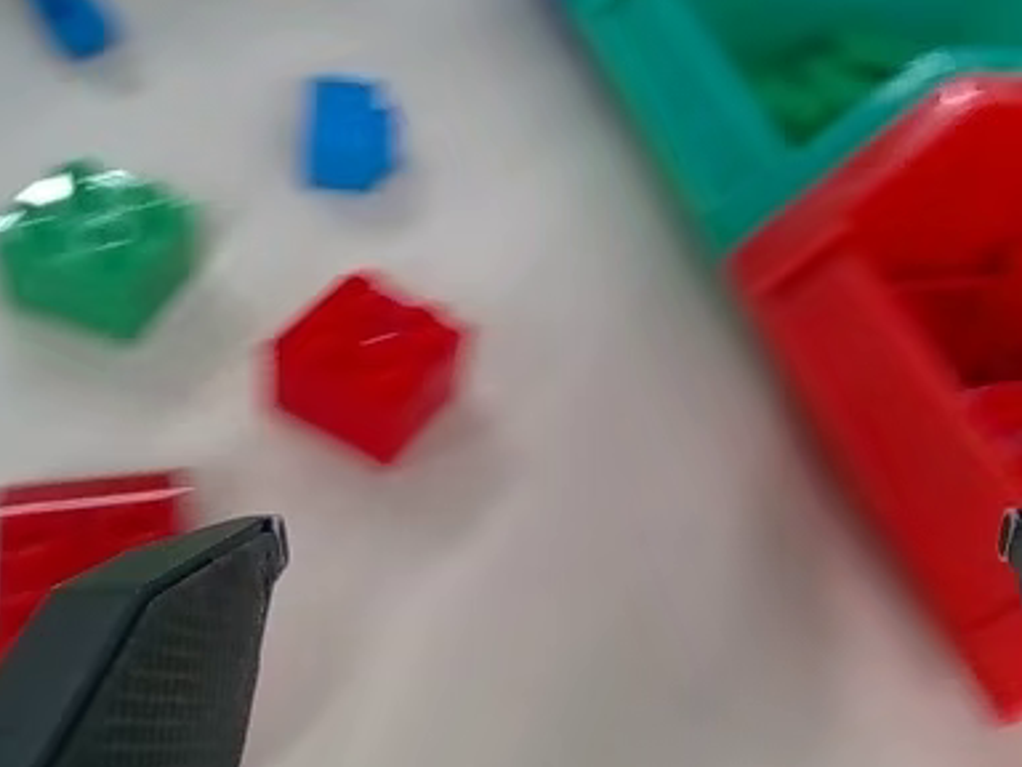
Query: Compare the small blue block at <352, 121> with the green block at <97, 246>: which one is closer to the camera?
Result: It's the green block.
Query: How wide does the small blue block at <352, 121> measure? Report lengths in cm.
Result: Maybe 2.3 cm.
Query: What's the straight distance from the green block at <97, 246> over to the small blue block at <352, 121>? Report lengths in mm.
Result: Just about 80 mm.
